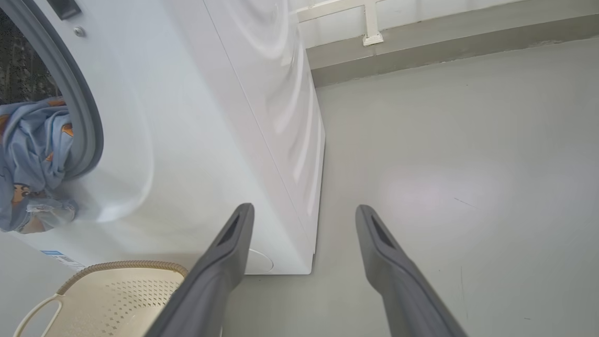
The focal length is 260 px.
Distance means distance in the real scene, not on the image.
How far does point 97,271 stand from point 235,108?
42.3 centimetres

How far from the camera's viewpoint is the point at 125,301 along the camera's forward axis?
49.0 cm

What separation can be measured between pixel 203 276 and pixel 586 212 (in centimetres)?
59.2

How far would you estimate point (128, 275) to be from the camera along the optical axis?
44.8 centimetres

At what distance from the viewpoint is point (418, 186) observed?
1.762 ft

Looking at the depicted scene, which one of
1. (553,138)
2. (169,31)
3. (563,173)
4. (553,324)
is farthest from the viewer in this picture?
(553,138)

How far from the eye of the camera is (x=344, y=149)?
69.0cm

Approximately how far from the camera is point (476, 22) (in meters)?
0.875

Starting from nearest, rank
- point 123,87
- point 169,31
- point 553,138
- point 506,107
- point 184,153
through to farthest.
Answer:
point 169,31, point 123,87, point 184,153, point 553,138, point 506,107

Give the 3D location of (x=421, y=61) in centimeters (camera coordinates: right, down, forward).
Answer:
(41.5, -36.4, 88.9)

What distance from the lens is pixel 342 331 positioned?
386mm

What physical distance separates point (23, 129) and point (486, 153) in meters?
0.765

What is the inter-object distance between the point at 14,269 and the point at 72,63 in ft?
2.955

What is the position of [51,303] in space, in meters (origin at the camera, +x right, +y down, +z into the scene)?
(-0.406, 0.222, 0.405)

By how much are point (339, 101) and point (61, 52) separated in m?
0.745

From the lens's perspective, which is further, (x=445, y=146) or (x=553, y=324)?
(x=445, y=146)

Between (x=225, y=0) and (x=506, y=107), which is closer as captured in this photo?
(x=225, y=0)

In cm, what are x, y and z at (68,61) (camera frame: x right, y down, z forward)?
(-21.3, -9.9, 23.1)

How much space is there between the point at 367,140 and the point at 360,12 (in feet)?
1.921

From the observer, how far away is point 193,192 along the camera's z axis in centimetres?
31.5

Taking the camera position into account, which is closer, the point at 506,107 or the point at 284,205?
the point at 284,205

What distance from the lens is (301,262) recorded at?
1.356 ft

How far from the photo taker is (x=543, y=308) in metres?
0.335
